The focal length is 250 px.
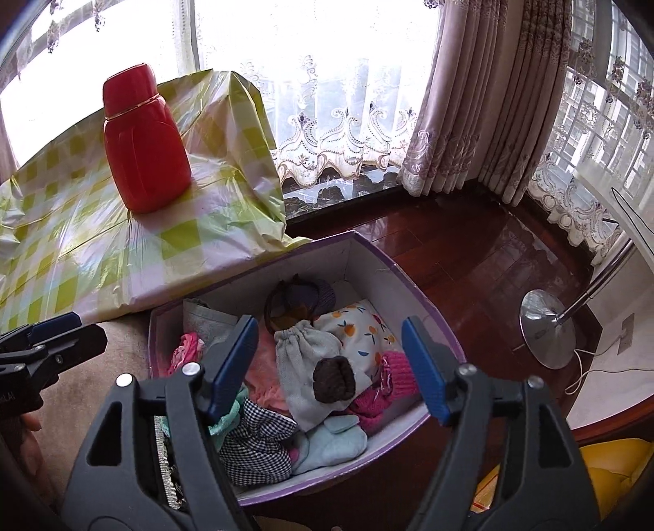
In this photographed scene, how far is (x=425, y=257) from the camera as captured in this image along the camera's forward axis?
1145mm

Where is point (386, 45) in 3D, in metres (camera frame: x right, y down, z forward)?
(0.225, -0.840, 0.741)

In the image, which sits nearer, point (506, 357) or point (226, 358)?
point (226, 358)

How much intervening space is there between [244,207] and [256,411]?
0.251 m

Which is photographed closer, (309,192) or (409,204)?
(309,192)

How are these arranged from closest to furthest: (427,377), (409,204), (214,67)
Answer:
(427,377) < (214,67) < (409,204)

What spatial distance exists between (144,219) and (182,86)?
1.518 feet

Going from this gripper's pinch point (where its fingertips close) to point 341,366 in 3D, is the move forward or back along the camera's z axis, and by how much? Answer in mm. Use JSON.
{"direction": "forward", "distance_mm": 115}

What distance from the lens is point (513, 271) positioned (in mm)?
1149

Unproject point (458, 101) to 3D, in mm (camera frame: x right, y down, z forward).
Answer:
(559, -665, 850)

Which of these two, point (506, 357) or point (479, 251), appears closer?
point (506, 357)

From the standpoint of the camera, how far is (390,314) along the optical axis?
13.86 inches

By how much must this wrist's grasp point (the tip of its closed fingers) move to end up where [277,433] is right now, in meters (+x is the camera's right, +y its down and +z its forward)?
(-0.054, 0.143, 0.071)

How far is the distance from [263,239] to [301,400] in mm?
189

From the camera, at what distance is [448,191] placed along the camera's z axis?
1279 millimetres

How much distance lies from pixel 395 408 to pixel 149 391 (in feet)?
1.006

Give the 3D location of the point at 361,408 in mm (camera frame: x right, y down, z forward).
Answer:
(36, 185, 258)

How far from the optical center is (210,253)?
27.5 centimetres

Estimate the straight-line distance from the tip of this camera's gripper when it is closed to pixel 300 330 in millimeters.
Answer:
173

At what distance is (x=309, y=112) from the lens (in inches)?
34.20

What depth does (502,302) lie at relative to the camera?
3.300ft

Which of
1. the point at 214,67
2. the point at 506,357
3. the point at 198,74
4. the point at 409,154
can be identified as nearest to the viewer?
the point at 198,74

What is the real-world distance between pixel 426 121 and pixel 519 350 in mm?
1118

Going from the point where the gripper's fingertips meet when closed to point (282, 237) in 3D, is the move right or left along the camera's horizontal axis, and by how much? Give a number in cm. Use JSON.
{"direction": "left", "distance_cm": 6.0}

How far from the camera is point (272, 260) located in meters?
0.317

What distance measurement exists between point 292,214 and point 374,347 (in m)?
0.902

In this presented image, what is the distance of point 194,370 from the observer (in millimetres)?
70
